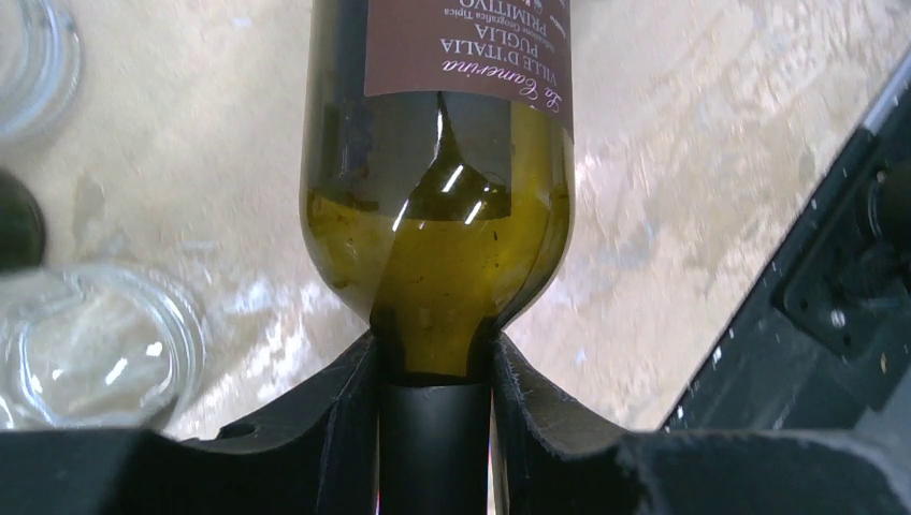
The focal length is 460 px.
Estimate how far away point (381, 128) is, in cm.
9.7
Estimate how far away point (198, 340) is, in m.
0.234
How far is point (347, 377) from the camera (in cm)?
10.0
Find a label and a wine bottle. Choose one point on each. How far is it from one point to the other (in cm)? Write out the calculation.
Label: pixel (485, 47), depth ≈ 9.7 cm
Wine bottle: pixel (437, 166), depth ≈ 9.7 cm
Difference across the image ≈ 2.7 cm
Depth difference = 9.7 - 9.7 = 0.0 cm
Total distance = √(difference across the image² + depth difference²) = √(2.7² + 0.0²) = 2.7 cm
